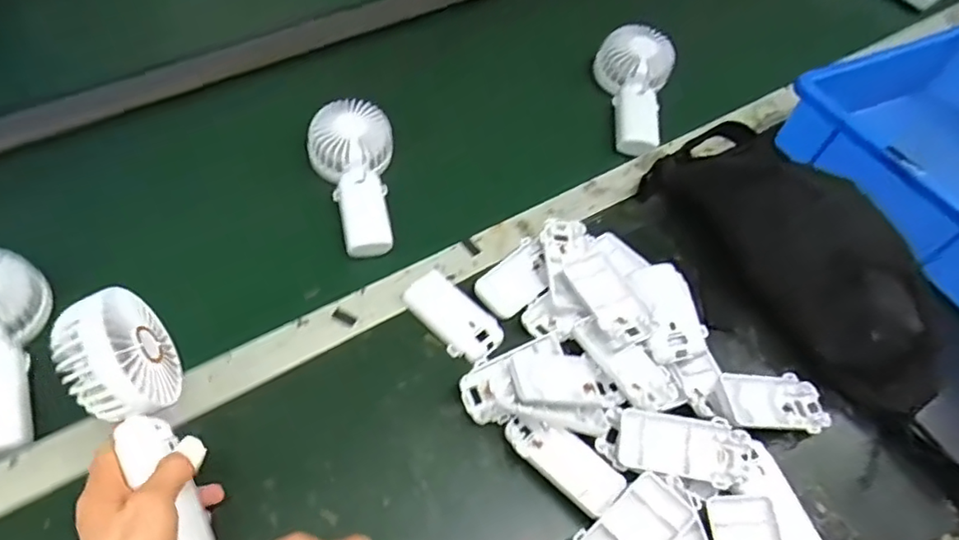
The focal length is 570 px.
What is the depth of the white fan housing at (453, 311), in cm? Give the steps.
Edges: (415, 280), (489, 355)
True span ≈ 9.4 cm
Apparent span = √((489 − 415)² + (355 − 280)²) = 105 px
Distance from the camera = focal length × true span ÷ apparent span = 570 × 9.4 ÷ 105 = 51.0 cm
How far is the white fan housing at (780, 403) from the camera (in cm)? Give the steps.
Edges: (719, 401), (825, 410)
True span ≈ 8.7 cm
Apparent span = √((825 − 719)² + (410 − 401)²) = 106 px
Distance from the camera = focal length × true span ÷ apparent span = 570 × 8.7 ÷ 106 = 46.8 cm
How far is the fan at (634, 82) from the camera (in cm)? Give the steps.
Edges: (641, 24), (617, 152)
True span ≈ 15.6 cm
Apparent span = √((641 − 617)² + (152 − 24)²) = 130 px
Distance from the camera = focal length × true span ÷ apparent span = 570 × 15.6 ÷ 130 = 68.4 cm
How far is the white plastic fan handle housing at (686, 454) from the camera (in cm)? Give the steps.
Edges: (617, 436), (756, 464)
True span ≈ 10.8 cm
Apparent span = √((756 − 617)² + (464 − 436)²) = 142 px
Distance from the camera = focal length × true span ÷ apparent span = 570 × 10.8 ÷ 142 = 43.4 cm
